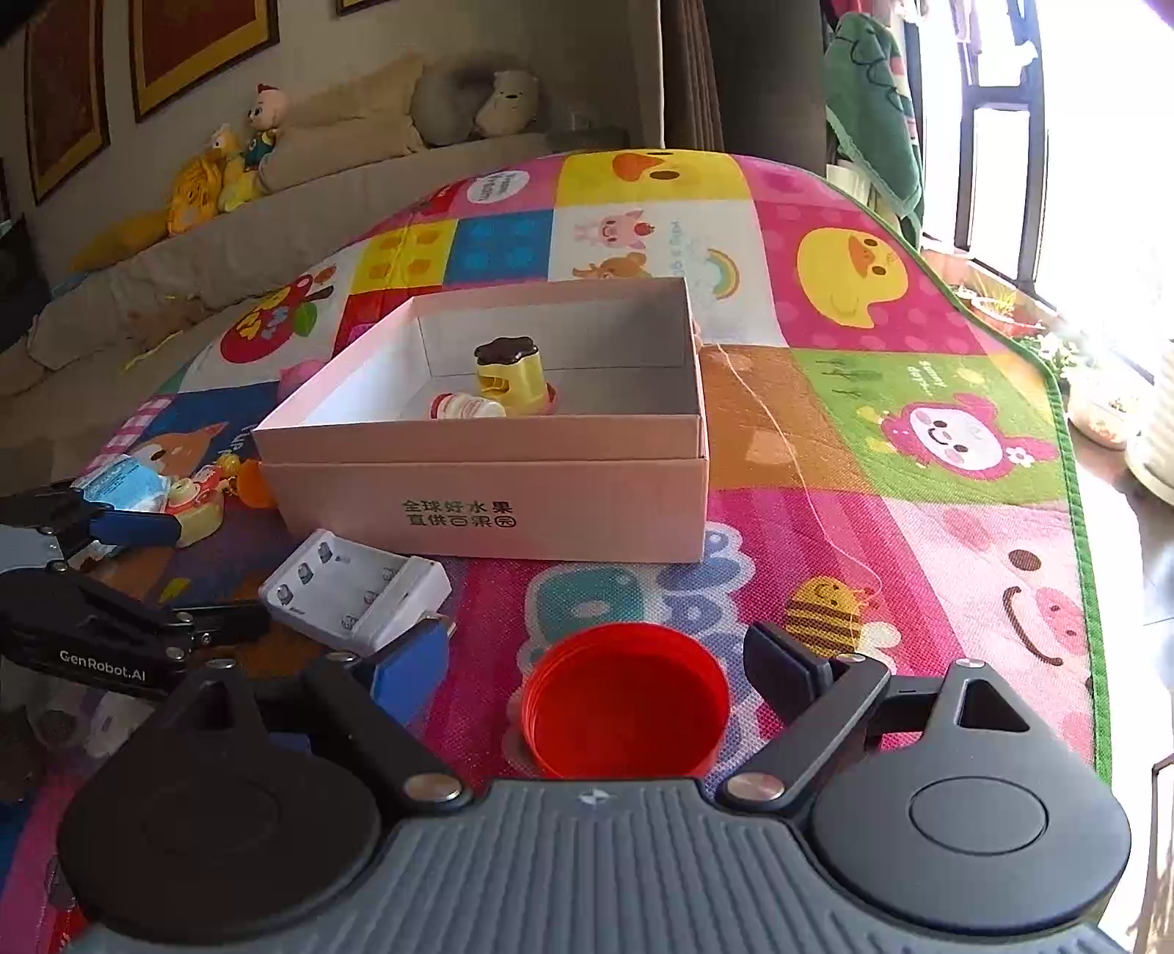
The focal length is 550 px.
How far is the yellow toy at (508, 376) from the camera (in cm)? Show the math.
Actual size ≈ 3.9 cm
Edge pixels: (479, 383), (542, 369)
Size in the image = √((542 - 479)² + (383 - 369)²) = 65 px
Depth = focal length × actual size / size in the image = 550 × 3.9 / 65 = 33.0 cm
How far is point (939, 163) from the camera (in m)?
2.239
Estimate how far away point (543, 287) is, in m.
0.352
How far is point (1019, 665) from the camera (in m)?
0.165
